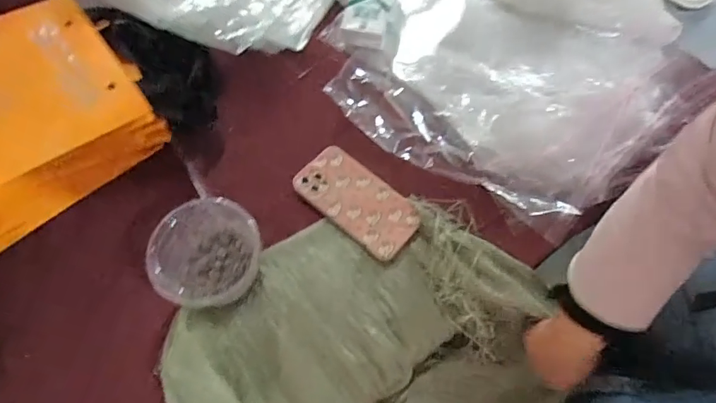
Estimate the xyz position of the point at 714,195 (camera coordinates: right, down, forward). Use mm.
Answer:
(245, -4, 324)

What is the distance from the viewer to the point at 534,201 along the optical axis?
58.1 centimetres

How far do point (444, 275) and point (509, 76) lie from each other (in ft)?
0.983

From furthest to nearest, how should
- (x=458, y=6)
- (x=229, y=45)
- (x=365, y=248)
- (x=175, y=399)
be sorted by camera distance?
(x=458, y=6) → (x=229, y=45) → (x=365, y=248) → (x=175, y=399)

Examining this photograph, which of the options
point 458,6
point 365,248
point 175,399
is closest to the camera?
point 175,399

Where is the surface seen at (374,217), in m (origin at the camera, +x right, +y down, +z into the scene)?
(0.020, 0.020, 0.584)

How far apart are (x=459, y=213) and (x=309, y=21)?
364 millimetres

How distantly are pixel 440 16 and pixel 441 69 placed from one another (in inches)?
3.72

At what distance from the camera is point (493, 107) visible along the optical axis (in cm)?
62.7

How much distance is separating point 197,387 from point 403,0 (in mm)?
598

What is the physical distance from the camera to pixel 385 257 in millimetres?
569

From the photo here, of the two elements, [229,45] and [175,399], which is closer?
[175,399]

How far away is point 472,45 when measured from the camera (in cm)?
67.6

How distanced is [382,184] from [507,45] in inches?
11.14

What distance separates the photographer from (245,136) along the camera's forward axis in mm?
659

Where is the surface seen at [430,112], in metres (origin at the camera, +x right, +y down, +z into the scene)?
(0.099, -0.121, 0.640)

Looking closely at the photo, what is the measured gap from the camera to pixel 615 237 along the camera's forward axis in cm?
40.7

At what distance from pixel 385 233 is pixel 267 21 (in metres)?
0.347

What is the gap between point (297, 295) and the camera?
1.756ft

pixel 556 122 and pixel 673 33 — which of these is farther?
pixel 673 33

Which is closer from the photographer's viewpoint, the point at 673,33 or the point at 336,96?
the point at 336,96

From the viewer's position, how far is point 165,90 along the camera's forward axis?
60.5 centimetres

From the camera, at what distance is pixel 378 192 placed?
1.953ft
